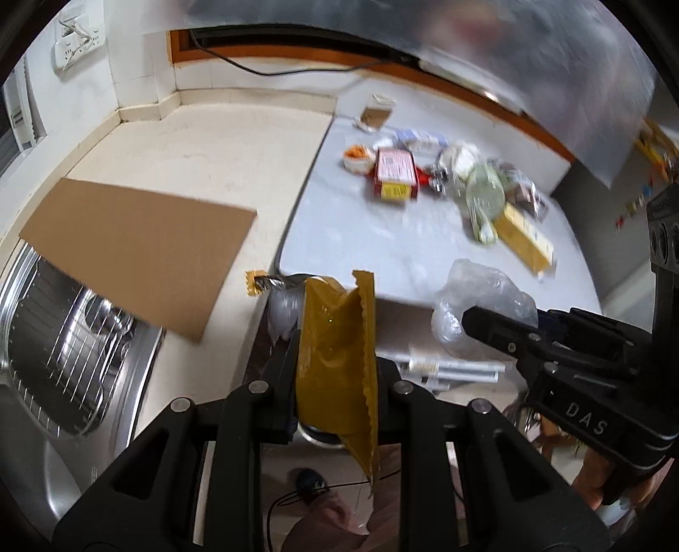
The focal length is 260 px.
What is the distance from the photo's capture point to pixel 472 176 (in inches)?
14.89

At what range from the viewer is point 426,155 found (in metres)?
0.462

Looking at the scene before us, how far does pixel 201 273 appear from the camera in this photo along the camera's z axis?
28.2 centimetres

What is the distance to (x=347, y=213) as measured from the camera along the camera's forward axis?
37.3 centimetres

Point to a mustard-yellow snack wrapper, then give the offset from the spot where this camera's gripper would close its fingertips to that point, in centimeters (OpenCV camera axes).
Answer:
(340, 353), offset (0.2, -0.8, -4.5)

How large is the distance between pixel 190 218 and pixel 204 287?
0.405 ft

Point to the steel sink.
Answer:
[64, 348]

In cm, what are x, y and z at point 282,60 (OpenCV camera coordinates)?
(-10.3, -43.4, 39.5)

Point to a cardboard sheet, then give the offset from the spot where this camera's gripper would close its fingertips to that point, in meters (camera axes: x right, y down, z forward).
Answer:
[136, 254], offset (-0.270, -0.061, 0.155)

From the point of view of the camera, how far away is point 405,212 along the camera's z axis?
0.391 metres

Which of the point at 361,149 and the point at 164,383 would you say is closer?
the point at 164,383

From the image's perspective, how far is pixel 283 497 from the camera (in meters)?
0.731

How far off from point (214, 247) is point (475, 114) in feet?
1.787

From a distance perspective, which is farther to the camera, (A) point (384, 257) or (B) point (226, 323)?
(A) point (384, 257)

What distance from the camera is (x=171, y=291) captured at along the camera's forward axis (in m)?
0.265

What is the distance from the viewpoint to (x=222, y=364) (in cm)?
23.8

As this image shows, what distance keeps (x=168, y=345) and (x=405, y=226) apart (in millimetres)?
348

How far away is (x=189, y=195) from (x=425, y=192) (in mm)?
397

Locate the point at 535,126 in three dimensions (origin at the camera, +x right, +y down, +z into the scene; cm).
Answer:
(44.4, -32.3, 37.6)

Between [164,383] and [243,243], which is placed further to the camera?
[243,243]
